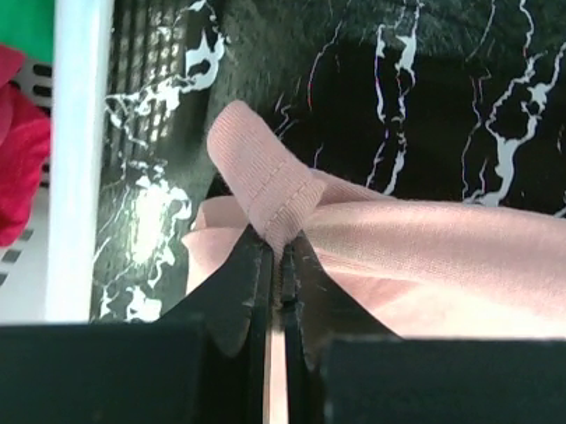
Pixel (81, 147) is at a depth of 148 mm.
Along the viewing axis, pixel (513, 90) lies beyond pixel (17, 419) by 213 mm.
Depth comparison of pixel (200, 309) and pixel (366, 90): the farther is pixel (366, 90).
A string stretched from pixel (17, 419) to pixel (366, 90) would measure 231 mm.
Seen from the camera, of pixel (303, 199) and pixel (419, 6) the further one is pixel (419, 6).
